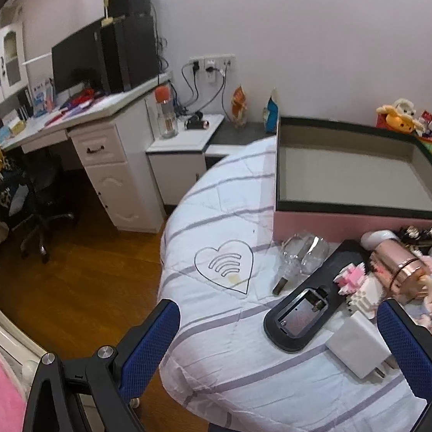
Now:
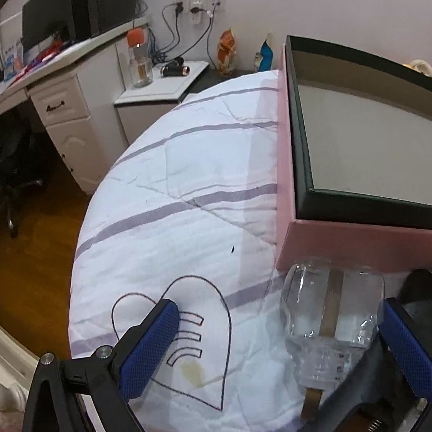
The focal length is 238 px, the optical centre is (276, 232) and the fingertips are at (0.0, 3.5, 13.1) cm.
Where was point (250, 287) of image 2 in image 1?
[262, 245]
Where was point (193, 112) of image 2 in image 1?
[227, 169]
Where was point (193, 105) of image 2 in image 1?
[226, 165]
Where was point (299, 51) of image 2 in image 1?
[287, 126]
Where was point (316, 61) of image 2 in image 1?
[300, 131]
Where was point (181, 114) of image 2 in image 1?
[221, 171]
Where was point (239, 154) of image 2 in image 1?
[255, 192]
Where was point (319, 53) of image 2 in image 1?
[303, 125]
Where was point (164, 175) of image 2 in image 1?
[218, 202]
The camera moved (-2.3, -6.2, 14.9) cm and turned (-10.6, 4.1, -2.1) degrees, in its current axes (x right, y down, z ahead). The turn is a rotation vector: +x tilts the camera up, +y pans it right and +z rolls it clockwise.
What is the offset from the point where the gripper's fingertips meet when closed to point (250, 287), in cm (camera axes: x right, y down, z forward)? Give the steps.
Same point in image 1: (262, 245)
Lens distortion: small
With the camera's turn undone = (262, 245) rotated by (10.6, -4.1, 2.1) degrees = (245, 200)
Shift in y = 200 - 287 = -87 px
Pixels from centre = 200 - 232 = -32 px
Depth = (focal length * move down - pixels from centre * move ahead) / shift = (238 * (-6.2) - (-32) * 14.9) / (-87) = (-1475.6 - (-476.8)) / (-87) = -998.8 / (-87) = 11.5 cm
Right of the camera = (x - centre x) * depth / focal length = (250 - 276) * 11.5 / 238 = -1.3 cm
Down from the camera = (y - centre y) * depth / focal length = (287 - 232) * 11.5 / 238 = 2.7 cm
Offset = (right, down, depth) - fingertips = (-1.3, 2.7, 11.5) - (0.0, 3.5, 13.1) = (-1.3, -0.8, -1.6) cm
Between the fingers? maybe
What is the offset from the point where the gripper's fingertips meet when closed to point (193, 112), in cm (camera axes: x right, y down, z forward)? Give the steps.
Same point in image 1: (227, 169)
Lens distortion: too large to triangulate
Depth ~ 18.3 cm
Right of the camera ~ -7.3 cm
Down from the camera ~ -10.7 cm
Offset = (right, down, depth) - fingertips = (-7.3, -10.7, 18.3) - (0.0, 3.5, 13.1) = (-7.3, -14.2, 5.2) cm
Between the fingers? no
